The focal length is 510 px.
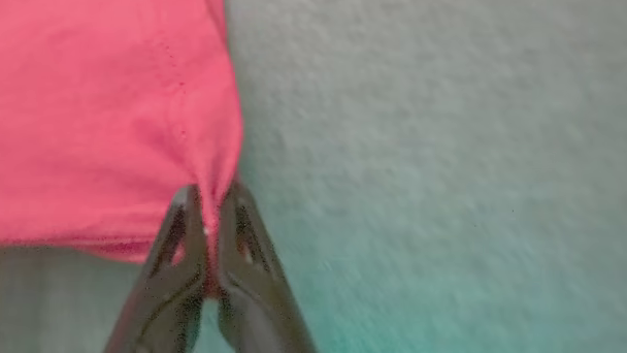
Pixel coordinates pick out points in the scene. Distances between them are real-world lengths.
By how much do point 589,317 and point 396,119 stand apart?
0.056 metres

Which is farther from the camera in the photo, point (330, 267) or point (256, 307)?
point (330, 267)

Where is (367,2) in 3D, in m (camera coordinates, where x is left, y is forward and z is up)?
(-0.015, 0.147, 0.049)

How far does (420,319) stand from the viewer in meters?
0.111

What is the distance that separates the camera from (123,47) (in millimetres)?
121

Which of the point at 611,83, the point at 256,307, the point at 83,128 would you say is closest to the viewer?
the point at 256,307

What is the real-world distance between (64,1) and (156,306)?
105 millimetres

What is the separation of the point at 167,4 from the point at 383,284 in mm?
89

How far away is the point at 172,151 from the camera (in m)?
0.110

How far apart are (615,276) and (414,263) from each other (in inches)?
1.56

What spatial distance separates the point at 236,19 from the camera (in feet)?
0.468

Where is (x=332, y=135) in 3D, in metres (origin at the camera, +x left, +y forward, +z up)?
(-0.004, 0.127, 0.010)

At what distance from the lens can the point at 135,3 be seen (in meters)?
0.131

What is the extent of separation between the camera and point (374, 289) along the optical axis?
0.113 m

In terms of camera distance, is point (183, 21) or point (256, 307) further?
point (183, 21)

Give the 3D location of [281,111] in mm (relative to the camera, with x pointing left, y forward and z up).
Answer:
(8, 130, 16)

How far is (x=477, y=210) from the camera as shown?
0.122 metres

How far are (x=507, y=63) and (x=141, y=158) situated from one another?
0.311ft

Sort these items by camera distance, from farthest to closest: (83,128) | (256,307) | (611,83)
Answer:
(611,83) > (83,128) > (256,307)

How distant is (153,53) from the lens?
12.0 centimetres

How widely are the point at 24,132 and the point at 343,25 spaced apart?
0.292 ft

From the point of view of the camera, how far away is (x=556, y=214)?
0.123m
